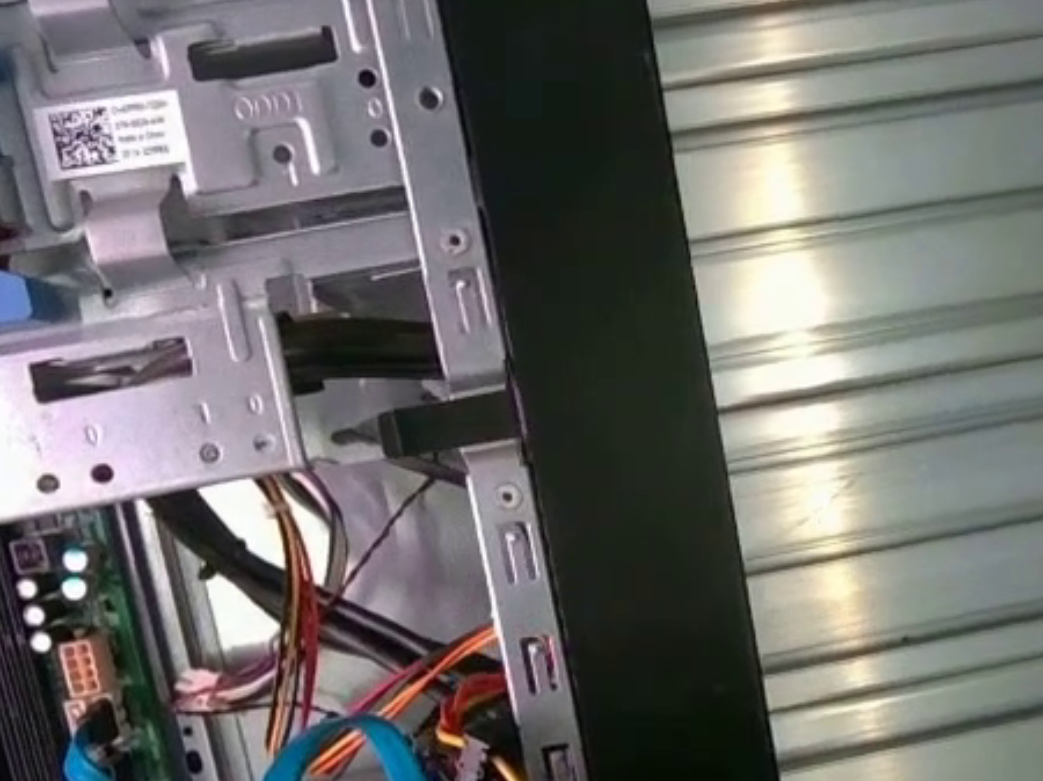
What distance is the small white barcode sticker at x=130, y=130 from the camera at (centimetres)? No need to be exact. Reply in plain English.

The small white barcode sticker at x=130, y=130 appears at a camera distance of 17 cm.

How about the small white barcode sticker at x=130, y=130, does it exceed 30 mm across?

no

